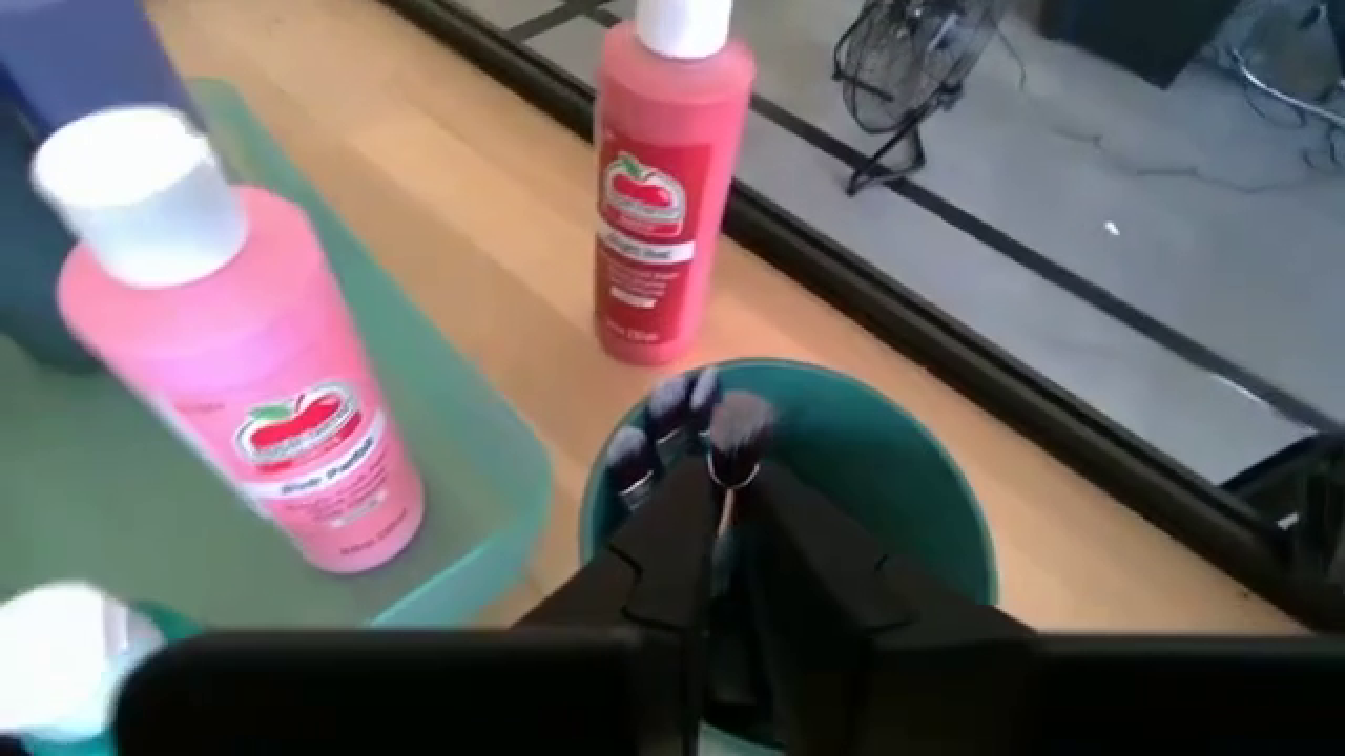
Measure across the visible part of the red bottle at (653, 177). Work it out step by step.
Physical size: about 4.5 cm
Edge pixels: (597, 167), (727, 191)
Size in the image = sqrt((727 - 597)^2 + (191 - 167)^2) = 132 px
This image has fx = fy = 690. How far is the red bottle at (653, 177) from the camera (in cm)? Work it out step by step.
Distance = focal length * physical size / size in the image = 690 * 4.5 / 132 = 23.5 cm
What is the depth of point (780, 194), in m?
1.668
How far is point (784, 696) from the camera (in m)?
0.087
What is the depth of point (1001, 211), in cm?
173.0
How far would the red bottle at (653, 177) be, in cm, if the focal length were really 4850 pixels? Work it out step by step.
Distance = focal length * physical size / size in the image = 4850 * 4.5 / 132 = 165.3 cm
